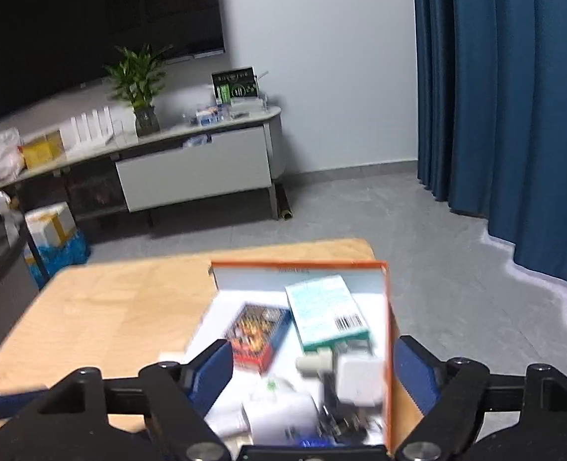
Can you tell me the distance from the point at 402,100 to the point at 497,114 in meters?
0.671

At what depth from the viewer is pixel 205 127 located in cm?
139.8

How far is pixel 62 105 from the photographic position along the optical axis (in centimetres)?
156.7

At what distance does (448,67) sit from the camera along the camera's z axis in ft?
4.238

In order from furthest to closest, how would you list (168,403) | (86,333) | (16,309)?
(16,309)
(86,333)
(168,403)

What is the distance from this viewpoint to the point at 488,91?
1.137 meters

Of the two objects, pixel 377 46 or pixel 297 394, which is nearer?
pixel 297 394

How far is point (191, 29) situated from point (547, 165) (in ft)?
4.879

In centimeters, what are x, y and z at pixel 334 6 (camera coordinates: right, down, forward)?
(20.9, -103.2, 146.3)

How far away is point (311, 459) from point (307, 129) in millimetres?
1798

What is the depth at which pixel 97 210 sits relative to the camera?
152.2 centimetres

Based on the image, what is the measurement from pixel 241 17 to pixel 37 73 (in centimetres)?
105.5

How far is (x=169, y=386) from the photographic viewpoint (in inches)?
3.23

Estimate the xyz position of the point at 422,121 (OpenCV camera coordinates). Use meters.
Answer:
(0.643, -0.524, 1.609)

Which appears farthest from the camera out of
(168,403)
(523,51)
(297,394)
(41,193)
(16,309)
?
(41,193)

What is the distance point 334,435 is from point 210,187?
1248 mm

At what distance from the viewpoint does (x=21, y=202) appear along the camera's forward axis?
143.6cm

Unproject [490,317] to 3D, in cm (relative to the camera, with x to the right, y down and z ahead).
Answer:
(57.1, 23.3, 88.7)

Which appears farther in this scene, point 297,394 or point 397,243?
point 397,243

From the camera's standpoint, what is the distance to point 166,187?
4.597 feet

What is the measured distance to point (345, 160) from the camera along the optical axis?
72.99 inches

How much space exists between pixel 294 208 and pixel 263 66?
684 millimetres
